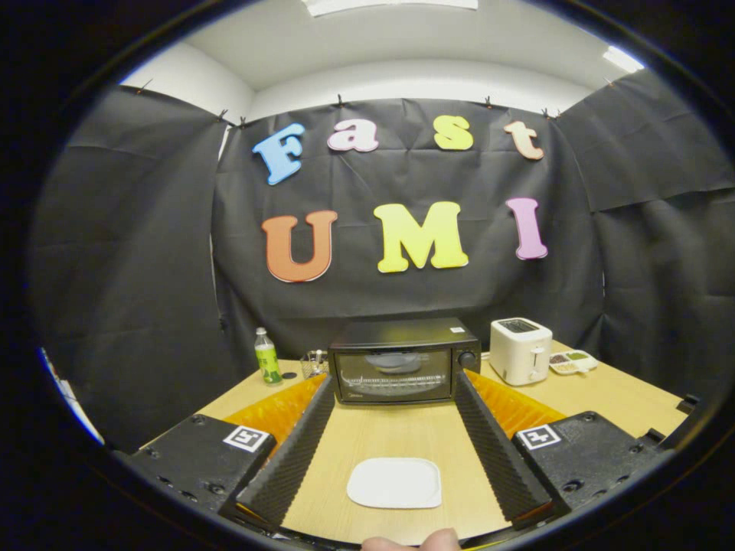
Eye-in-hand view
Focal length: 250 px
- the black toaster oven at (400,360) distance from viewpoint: 47 cm.
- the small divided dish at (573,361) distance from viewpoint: 50 cm.
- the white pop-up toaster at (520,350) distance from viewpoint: 50 cm.
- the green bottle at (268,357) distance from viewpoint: 66 cm.
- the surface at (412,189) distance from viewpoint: 98 cm.
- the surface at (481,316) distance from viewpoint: 88 cm.
